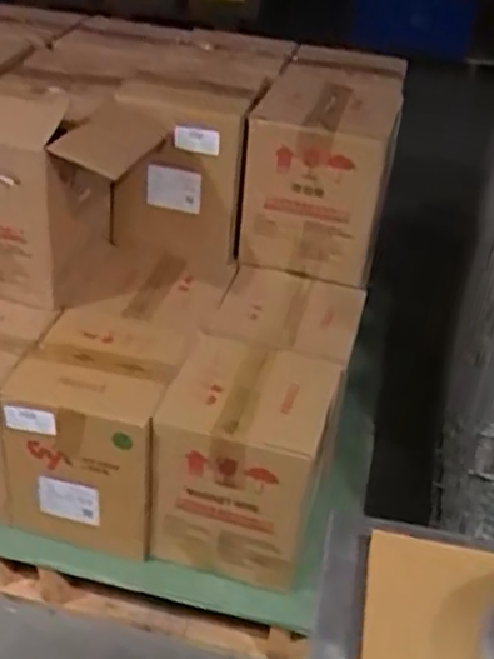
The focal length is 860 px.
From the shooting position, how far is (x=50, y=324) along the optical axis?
4.191 ft

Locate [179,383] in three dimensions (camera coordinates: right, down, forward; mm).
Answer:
(-96, 76, 1215)

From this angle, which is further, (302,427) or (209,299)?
(209,299)

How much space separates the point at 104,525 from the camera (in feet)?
4.06

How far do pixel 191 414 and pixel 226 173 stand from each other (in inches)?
15.89

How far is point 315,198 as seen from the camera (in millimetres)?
1370

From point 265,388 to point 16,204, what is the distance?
435mm

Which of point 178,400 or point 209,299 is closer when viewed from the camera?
point 178,400

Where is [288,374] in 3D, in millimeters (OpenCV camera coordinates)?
(59, 65, 1238)

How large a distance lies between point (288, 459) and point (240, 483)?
0.278 ft

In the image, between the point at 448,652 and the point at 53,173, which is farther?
the point at 53,173

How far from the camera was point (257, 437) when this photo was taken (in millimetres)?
1135

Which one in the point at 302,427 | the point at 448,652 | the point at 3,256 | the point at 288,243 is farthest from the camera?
the point at 288,243

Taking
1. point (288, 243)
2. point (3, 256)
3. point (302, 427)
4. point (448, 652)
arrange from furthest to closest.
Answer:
1. point (288, 243)
2. point (3, 256)
3. point (302, 427)
4. point (448, 652)

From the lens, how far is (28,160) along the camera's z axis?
1.17m

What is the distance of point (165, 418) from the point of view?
1157 mm

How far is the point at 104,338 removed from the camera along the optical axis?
1.25 m

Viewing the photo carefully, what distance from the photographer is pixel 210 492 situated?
1.18 m

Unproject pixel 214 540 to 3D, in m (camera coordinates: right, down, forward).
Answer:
(-0.046, 0.300, 1.215)

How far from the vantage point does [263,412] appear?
1166 millimetres

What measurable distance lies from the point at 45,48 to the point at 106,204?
0.33m

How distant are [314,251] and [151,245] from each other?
0.883 ft

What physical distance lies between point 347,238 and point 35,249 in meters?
0.50
